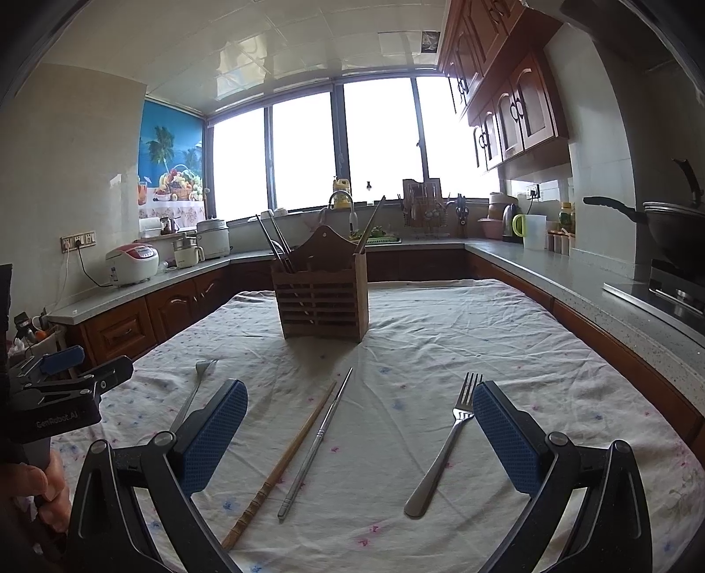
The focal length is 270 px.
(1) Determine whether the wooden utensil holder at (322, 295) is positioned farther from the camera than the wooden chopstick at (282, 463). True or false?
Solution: True.
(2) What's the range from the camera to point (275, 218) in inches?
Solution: Point (275, 218) sits about 81.7 in away.
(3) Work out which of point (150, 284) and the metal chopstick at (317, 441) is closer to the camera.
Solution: The metal chopstick at (317, 441) is the nearer one.
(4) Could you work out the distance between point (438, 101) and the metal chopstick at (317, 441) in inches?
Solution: Approximately 98.3 in.
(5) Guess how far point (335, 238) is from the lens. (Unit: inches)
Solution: The depth is 18.1 in.
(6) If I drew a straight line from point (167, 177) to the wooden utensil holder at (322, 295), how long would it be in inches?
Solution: roughly 85.6 in
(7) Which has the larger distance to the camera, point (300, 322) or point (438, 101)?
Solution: Point (438, 101), it's more distant.
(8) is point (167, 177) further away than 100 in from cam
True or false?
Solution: False.
